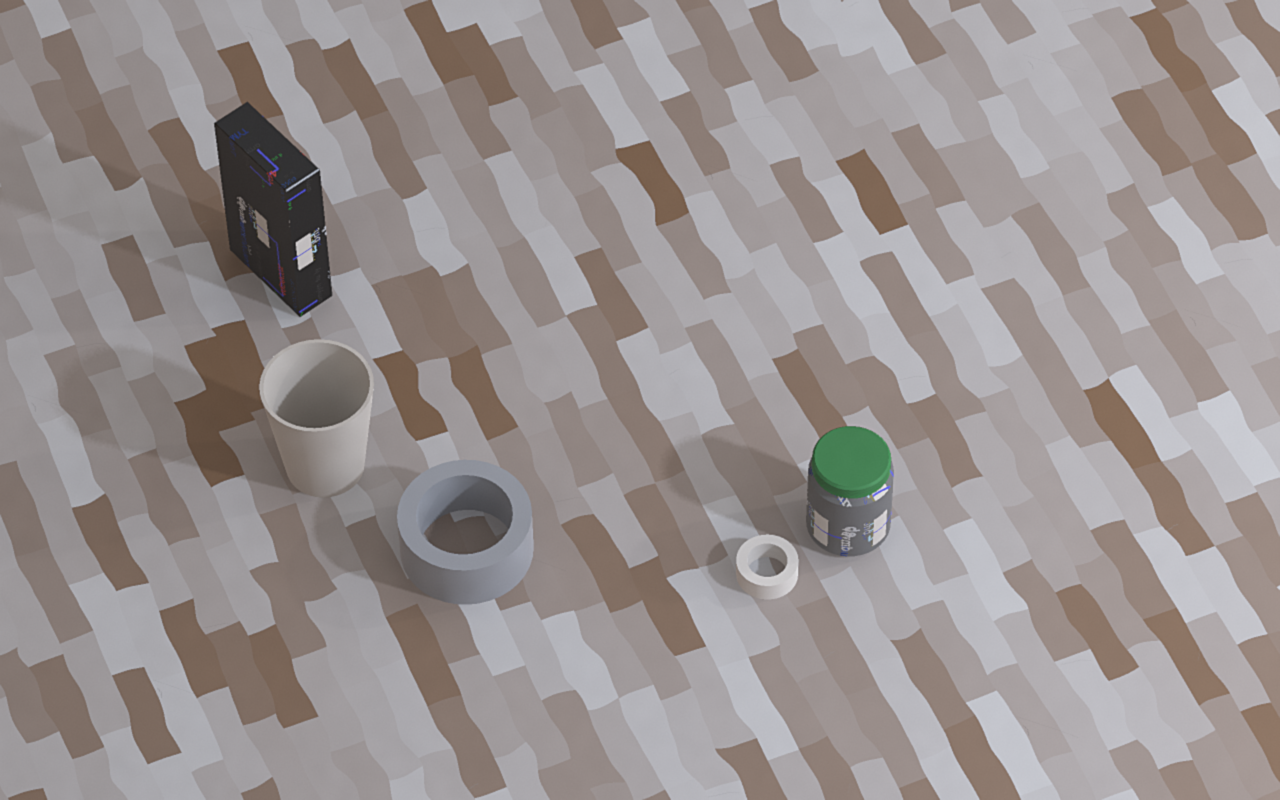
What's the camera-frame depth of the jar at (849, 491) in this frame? 3.60 meters
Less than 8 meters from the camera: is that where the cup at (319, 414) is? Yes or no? yes
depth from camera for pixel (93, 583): 3.66 meters
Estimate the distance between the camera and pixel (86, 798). 3.54 meters
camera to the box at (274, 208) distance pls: 3.72 meters
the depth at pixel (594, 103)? 3.95 meters
